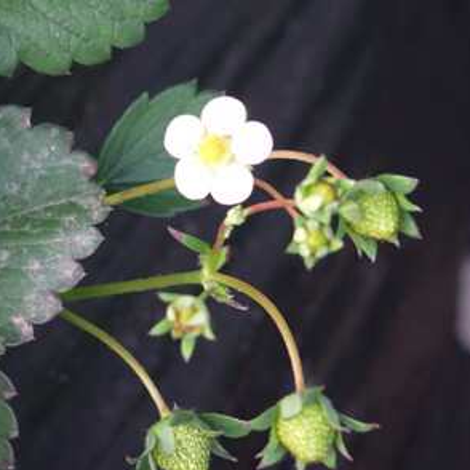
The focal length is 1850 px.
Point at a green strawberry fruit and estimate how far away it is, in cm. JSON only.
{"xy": [307, 434], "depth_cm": 40.7}
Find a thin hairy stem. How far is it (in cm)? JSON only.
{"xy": [133, 286], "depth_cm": 42.9}
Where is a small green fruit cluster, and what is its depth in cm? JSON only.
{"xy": [350, 213], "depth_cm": 39.4}
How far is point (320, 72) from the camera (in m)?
0.60
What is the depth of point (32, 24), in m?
0.44
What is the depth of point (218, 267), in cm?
41.1
